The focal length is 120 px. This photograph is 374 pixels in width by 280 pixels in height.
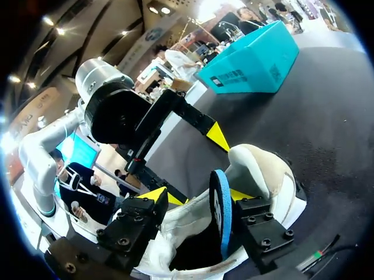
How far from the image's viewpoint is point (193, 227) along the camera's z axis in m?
0.12

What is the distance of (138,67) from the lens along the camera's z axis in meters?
5.01

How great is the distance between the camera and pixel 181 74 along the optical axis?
1577 mm

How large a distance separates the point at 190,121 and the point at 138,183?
6.366ft

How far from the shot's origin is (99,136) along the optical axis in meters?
0.10

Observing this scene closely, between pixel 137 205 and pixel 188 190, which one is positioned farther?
pixel 188 190

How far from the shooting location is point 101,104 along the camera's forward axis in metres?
0.08

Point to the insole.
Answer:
(221,210)

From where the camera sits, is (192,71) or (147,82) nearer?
(192,71)

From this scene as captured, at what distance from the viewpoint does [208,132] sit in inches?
5.50

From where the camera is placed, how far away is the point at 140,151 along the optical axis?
0.528ft

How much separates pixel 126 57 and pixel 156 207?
742.7 centimetres

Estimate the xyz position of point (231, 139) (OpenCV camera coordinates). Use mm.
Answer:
(89, -9, 293)

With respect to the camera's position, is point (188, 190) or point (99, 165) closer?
point (188, 190)

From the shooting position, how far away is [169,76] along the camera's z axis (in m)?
2.29

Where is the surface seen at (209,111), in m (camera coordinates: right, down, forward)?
(0.061, -0.134, 0.504)

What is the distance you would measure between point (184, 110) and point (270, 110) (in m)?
0.21

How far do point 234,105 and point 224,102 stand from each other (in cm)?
7.3
